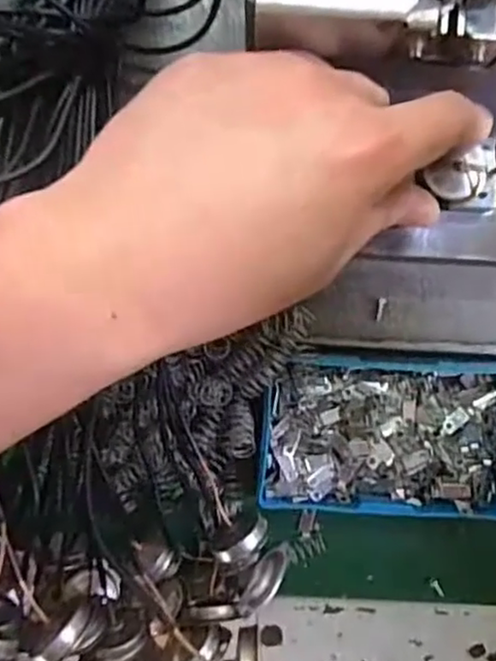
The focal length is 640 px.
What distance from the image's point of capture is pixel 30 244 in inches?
6.38

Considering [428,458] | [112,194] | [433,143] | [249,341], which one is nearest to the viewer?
[112,194]

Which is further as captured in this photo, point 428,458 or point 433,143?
point 428,458

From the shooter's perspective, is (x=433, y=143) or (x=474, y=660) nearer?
(x=433, y=143)

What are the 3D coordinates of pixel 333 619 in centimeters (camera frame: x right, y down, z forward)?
(4.2, 14.0, 31.2)

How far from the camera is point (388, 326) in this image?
275mm

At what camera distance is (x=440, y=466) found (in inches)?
11.52

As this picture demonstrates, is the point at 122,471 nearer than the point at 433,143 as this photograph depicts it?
No

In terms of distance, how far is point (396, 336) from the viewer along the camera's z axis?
0.277 meters

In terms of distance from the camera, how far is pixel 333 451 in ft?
0.974

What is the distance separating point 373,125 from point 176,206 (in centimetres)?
6.2

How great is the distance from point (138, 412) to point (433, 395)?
0.451ft

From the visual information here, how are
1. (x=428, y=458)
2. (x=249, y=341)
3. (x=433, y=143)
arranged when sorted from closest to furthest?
(x=433, y=143) < (x=249, y=341) < (x=428, y=458)

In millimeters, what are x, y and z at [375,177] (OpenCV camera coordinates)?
(37, -44, 182)

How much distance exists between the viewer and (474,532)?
0.317 m

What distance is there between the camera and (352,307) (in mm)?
274

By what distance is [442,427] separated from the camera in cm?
29.5

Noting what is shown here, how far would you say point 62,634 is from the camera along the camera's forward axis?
0.221 m

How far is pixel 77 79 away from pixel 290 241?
0.104 m

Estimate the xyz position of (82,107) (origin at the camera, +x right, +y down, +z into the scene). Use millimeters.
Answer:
(-58, -78, 224)

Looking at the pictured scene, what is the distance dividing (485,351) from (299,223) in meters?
0.149

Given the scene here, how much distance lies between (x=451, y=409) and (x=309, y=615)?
0.121 metres

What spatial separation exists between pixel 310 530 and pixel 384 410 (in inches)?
2.76
